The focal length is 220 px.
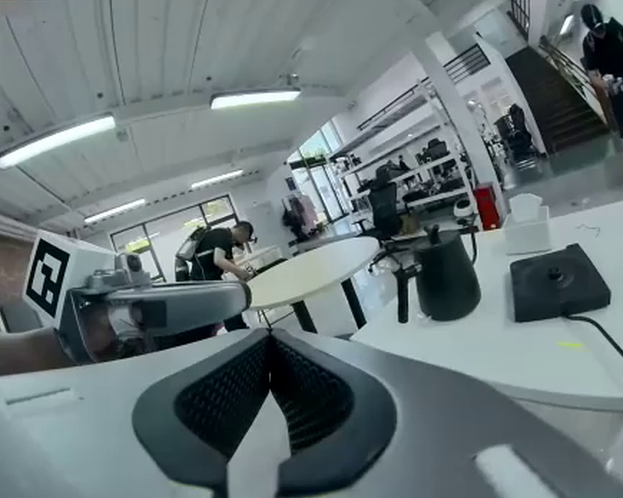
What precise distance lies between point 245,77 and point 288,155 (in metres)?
2.715

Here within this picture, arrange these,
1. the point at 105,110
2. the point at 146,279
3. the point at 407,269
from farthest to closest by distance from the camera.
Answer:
1. the point at 105,110
2. the point at 407,269
3. the point at 146,279

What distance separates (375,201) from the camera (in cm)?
300.4

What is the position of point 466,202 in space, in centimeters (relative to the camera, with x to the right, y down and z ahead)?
(197.8, -52.7, 249.9)

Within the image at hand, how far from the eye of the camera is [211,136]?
9.547 feet

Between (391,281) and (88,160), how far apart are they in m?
4.056

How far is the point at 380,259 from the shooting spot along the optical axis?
10.267 ft

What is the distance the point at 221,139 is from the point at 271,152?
4.303ft

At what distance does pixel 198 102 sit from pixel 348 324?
109.17 inches

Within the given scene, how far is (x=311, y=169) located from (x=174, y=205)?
3430 mm

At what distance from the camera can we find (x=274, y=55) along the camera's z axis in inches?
71.26

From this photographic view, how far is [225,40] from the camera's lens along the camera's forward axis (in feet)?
4.374

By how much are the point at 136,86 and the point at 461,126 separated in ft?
12.334

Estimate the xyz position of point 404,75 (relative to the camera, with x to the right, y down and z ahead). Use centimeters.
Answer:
(306.2, -509.4, 524.5)

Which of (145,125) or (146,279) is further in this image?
(145,125)

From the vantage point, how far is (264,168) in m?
4.923

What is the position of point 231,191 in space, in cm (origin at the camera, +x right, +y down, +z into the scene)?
(-188.3, -136.2, 475.0)

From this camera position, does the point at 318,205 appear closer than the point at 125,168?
No

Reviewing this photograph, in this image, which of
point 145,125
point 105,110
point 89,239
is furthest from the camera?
point 89,239

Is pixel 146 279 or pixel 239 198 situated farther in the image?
pixel 239 198

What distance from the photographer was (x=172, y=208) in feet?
14.102

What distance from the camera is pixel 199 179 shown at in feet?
13.409

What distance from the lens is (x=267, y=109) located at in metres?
2.889
